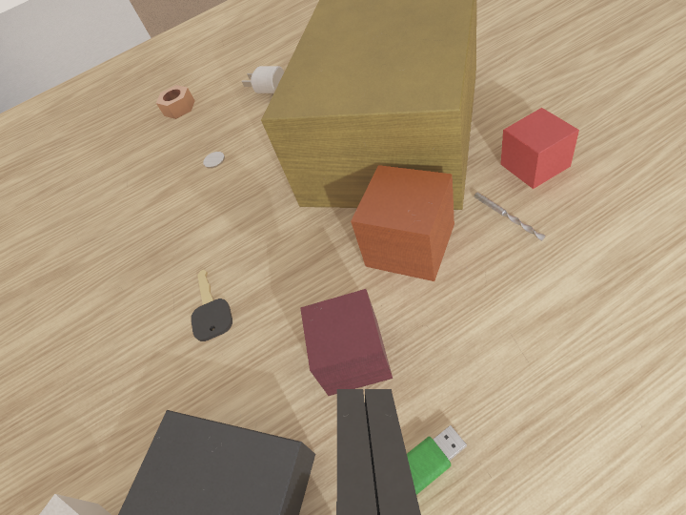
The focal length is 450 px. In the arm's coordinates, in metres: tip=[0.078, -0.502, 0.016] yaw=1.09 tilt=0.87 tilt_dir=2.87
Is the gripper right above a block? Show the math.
Block: at (345, 342)
Spot straight below the gripper: (394, 462)
Offset right in the image ≈ -0.017 m
Offset up in the image ≈ 0.051 m
Image right, in the arm's axes = (cos(yaw), sin(yaw)) = (cos(1.09), sin(1.09)) = (0.462, 0.887)
Image up, in the arm's axes = (-sin(yaw), cos(yaw)) = (-0.887, 0.462)
Move = offset right × image right + offset up × image up = -0.017 × (0.462, 0.887) + 0.051 × (-0.887, 0.462) = (-0.053, 0.008) m
Target = tip + move = (0.078, -0.502) + (-0.053, 0.008) = (0.025, -0.494) m
Distance to move = √((-0.053)² + 0.008²) = 0.054 m
Lined up (within 0.02 m)? 0.054 ≥ 0.02, so no
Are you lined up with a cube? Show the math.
Cube: at (405, 221)
Spot straight below the gripper: (394, 462)
Offset right in the image ≈ 0.022 m
Offset up in the image ≈ 0.118 m
Image right, in the arm's axes = (cos(yaw), sin(yaw)) = (cos(1.09), sin(1.09)) = (0.462, 0.887)
Image up, in the arm's axes = (-sin(yaw), cos(yaw)) = (-0.887, 0.462)
Move = offset right × image right + offset up × image up = 0.022 × (0.462, 0.887) + 0.118 × (-0.887, 0.462) = (-0.095, 0.074) m
Target = tip + move = (0.078, -0.502) + (-0.095, 0.074) = (-0.017, -0.428) m
Distance to move = √((-0.095)² + 0.074²) = 0.120 m
Lined up (within 0.02 m)? 0.120 ≥ 0.02, so no
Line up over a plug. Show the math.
Plug: at (433, 457)
Spot straight below the gripper: (394, 462)
Offset right in the image ≈ 0.021 m
Offset up in the image ≈ -0.001 m
Image right, in the arm's axes = (cos(yaw), sin(yaw)) = (cos(1.09), sin(1.09)) = (0.462, 0.887)
Image up, in the arm's axes = (-sin(yaw), cos(yaw)) = (-0.887, 0.462)
Move = offset right × image right + offset up × image up = 0.021 × (0.462, 0.887) + (-0.001) × (-0.887, 0.462) = (0.011, 0.018) m
Target = tip + move = (0.078, -0.502) + (0.011, 0.018) = (0.089, -0.484) m
Distance to move = √(0.011² + 0.018²) = 0.021 m
Lined up before moving (within 0.02 m)? 0.021 ≥ 0.02, so no
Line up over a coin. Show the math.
Coin: at (213, 159)
Spot straight below the gripper: (394, 462)
Offset right in the image ≈ -0.149 m
Offset up in the image ≈ 0.268 m
Image right, in the arm's axes = (cos(yaw), sin(yaw)) = (cos(1.09), sin(1.09)) = (0.462, 0.887)
Image up, in the arm's axes = (-sin(yaw), cos(yaw)) = (-0.887, 0.462)
Move = offset right × image right + offset up × image up = -0.149 × (0.462, 0.887) + 0.268 × (-0.887, 0.462) = (-0.307, -0.008) m
Target = tip + move = (0.078, -0.502) + (-0.307, -0.008) = (-0.229, -0.510) m
Distance to move = √((-0.307)² + (-0.008)²) = 0.307 m
Lined up before moving (within 0.02 m)? 0.307 ≥ 0.02, so no
